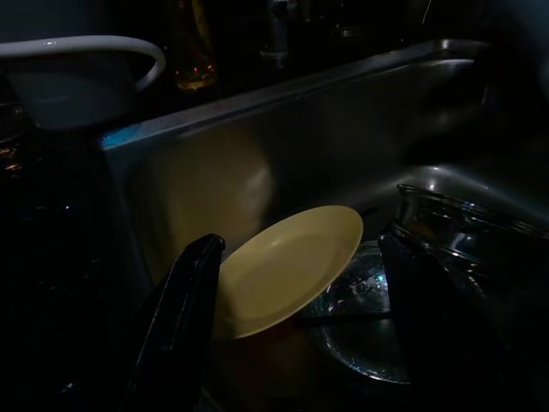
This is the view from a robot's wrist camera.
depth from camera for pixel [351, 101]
~463 millimeters
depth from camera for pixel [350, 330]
~335 millimeters
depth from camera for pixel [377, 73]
~467 millimeters
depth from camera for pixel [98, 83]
~326 millimeters
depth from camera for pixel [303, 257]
~388 millimeters
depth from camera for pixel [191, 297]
~77 millimeters
